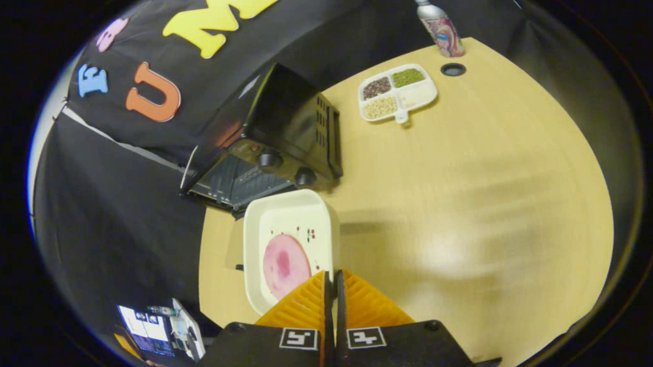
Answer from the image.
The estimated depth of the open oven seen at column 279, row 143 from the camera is 0.269 metres.
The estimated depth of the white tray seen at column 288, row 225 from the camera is 0.202 metres.
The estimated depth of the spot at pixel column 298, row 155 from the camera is 0.292 metres.
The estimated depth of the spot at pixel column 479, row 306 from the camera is 0.148 metres.
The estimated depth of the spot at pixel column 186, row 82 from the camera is 0.490 metres.
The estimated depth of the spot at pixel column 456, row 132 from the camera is 0.260 metres.
